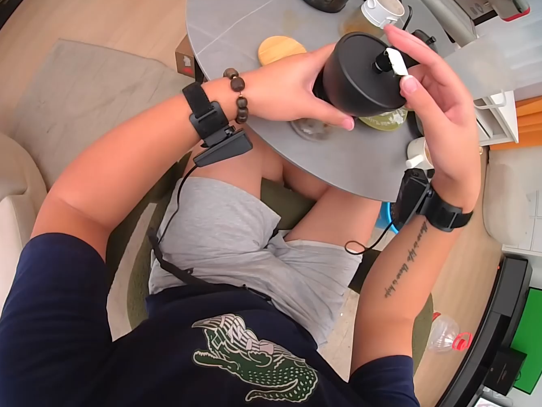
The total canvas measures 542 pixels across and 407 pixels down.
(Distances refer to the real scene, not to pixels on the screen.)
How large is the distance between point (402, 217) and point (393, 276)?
85 millimetres

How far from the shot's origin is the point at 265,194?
673mm

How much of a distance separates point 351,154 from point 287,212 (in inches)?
11.61

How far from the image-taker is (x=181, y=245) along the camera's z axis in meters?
0.468

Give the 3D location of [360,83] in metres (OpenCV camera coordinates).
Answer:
(0.085, -0.114, 0.205)

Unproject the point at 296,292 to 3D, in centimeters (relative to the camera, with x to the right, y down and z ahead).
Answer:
(5.6, 19.1, 51.5)

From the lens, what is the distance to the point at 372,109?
0.245 m

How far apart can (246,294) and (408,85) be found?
0.429 metres

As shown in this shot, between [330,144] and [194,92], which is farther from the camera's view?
[330,144]

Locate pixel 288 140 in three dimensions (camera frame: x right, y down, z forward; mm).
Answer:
(27, -95, 370)

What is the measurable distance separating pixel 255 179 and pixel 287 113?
29.6cm

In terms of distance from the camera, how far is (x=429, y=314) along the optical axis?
0.471 meters

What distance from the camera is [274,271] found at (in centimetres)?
51.2

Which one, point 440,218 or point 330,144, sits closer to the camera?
point 440,218

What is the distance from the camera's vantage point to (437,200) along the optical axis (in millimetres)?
245

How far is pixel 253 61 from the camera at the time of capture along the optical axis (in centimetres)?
35.8

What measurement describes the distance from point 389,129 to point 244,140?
265 millimetres

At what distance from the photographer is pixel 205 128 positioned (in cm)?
24.6

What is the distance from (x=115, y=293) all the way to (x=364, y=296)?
933 millimetres

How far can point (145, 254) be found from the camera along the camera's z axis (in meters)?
0.545
